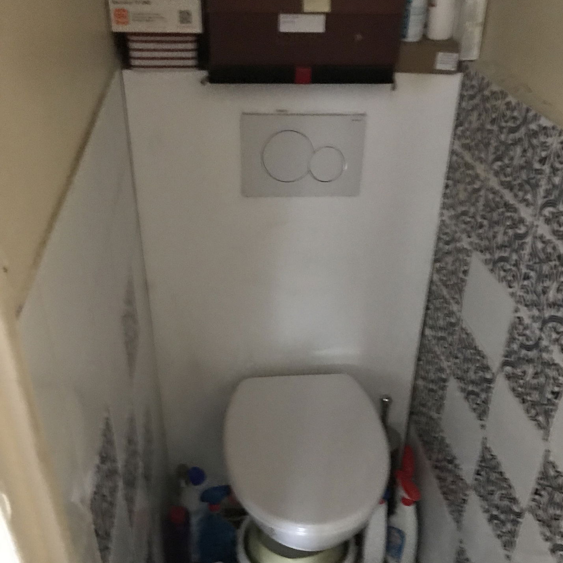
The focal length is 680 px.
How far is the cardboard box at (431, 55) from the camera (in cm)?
137.8
